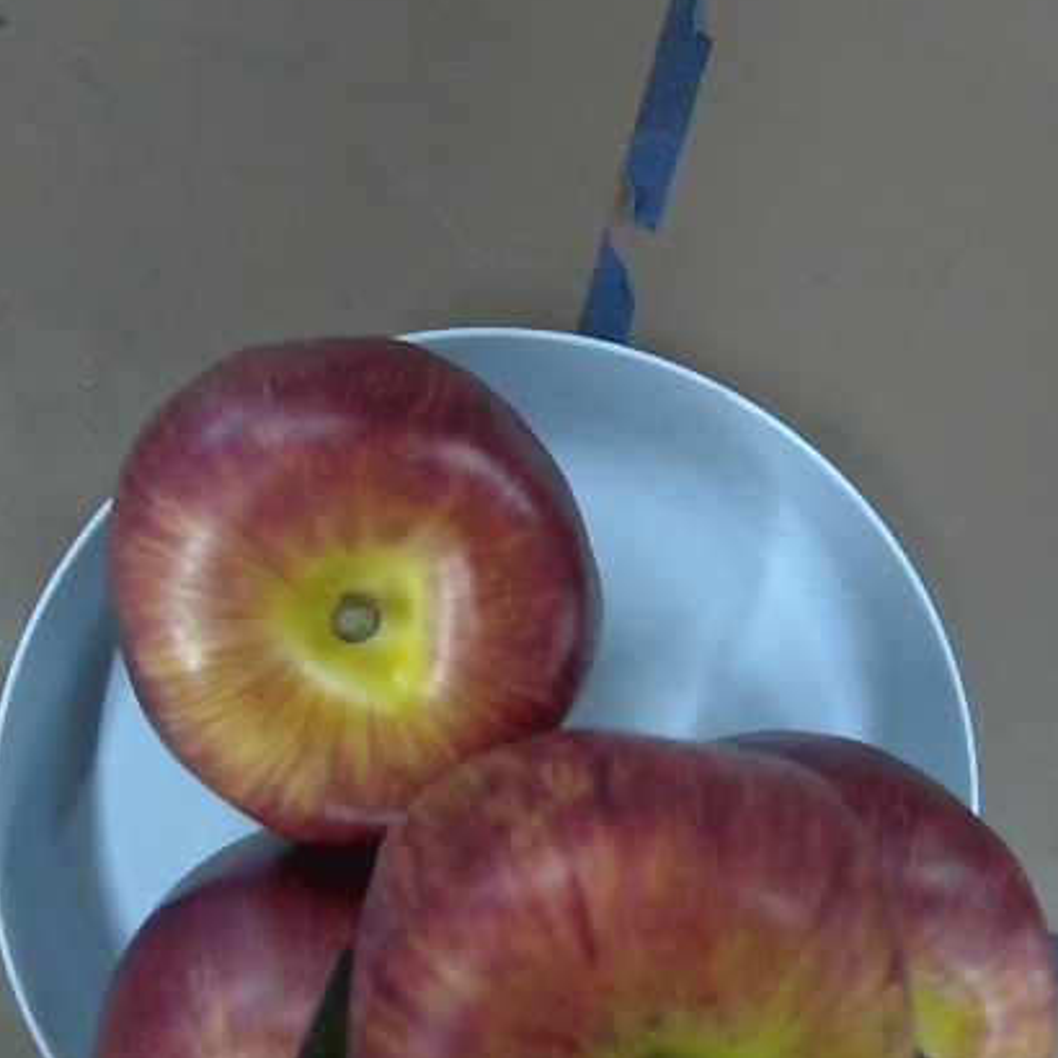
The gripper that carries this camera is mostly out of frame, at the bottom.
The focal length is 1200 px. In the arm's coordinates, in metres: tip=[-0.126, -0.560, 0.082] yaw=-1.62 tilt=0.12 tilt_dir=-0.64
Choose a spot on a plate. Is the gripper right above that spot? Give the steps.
Plate: at (767, 605)
Going straight down, the gripper lands at: (584, 1013)
Error right in the image ≈ 0.048 m
Error up in the image ≈ 0.051 m
Image right, in the arm's axes = (cos(yaw), sin(yaw)) = (cos(-1.62), sin(-1.62)) = (-0.049, -0.999)
Image up, in the arm's axes = (-sin(yaw), cos(yaw)) = (0.999, -0.049)
Move = error right × image right + error up × image up = 0.048 × (-0.049, -0.999) + 0.051 × (0.999, -0.049) = (0.049, -0.050) m
Goal = tip + move = (-0.126, -0.560) + (0.049, -0.050) = (-0.077, -0.610) m
Distance to move = √(0.049² + (-0.050)²) = 0.070 m
Lined up (within 0.02 m)? 0.070 ≥ 0.02, so no
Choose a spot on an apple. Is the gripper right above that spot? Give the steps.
Apple: at (354, 579)
Going straight down, the gripper lands at: (584, 1013)
Error right in the image ≈ -0.030 m
Error up in the image ≈ 0.059 m
Image right, in the arm's axes = (cos(yaw), sin(yaw)) = (cos(-1.62), sin(-1.62)) = (-0.049, -0.999)
Image up, in the arm's axes = (-sin(yaw), cos(yaw)) = (0.999, -0.049)
Move = error right × image right + error up × image up = -0.030 × (-0.049, -0.999) + 0.059 × (0.999, -0.049) = (0.060, 0.027) m
Goal = tip + move = (-0.126, -0.560) + (0.060, 0.027) = (-0.066, -0.533) m
Distance to move = √(0.060² + 0.027²) = 0.066 m
Lined up (within 0.02 m)? 0.066 ≥ 0.02, so no
